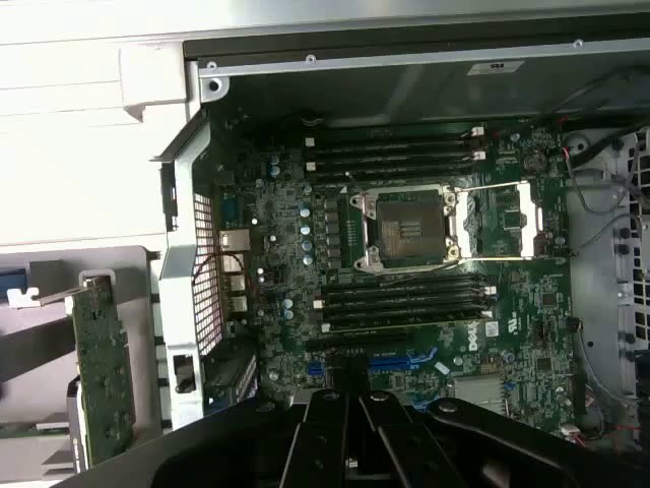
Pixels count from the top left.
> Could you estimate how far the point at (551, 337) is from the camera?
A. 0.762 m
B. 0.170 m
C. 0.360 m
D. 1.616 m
C.
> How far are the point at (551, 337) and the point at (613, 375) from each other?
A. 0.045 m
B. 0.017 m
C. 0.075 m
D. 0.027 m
C.
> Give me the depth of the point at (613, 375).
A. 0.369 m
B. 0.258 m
A.
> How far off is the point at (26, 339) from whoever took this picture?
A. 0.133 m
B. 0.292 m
B.
